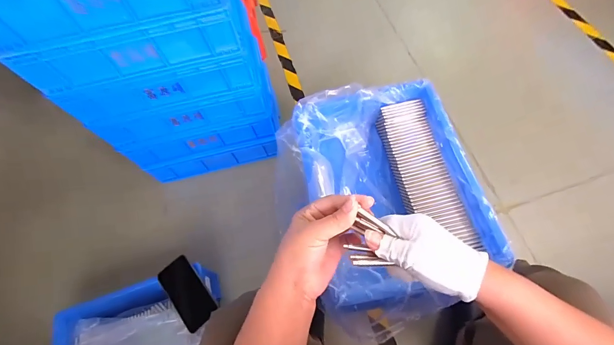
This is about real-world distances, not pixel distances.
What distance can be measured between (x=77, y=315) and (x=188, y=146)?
45.8 cm

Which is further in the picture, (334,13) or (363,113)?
(334,13)

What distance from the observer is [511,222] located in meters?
0.814

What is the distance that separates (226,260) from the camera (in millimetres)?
962

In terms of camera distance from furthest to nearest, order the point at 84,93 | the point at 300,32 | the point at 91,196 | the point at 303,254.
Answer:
the point at 91,196, the point at 300,32, the point at 84,93, the point at 303,254

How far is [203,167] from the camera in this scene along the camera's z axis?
97.3 centimetres

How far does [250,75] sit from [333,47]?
1.707ft

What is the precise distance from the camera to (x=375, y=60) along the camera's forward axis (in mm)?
1095

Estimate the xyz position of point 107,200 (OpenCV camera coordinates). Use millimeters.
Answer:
(-926, 130, 1544)

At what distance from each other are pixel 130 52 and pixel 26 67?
0.563 ft

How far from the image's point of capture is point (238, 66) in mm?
673

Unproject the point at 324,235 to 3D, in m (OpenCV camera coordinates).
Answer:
(0.019, 0.064, 0.329)

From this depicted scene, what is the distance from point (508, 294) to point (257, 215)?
0.812m

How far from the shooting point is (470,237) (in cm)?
57.3

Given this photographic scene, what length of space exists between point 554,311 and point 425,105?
19.11 inches

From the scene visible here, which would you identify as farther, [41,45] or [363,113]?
[363,113]

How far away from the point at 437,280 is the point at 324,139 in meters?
0.510

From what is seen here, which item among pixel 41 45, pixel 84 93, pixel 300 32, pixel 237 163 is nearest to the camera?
pixel 41 45

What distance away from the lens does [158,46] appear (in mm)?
600

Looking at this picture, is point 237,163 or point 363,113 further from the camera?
point 237,163

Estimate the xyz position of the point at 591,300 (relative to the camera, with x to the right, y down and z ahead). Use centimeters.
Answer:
(32.1, 14.5, 34.8)

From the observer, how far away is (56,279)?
45.65 inches

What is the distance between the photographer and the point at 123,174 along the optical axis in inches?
63.78
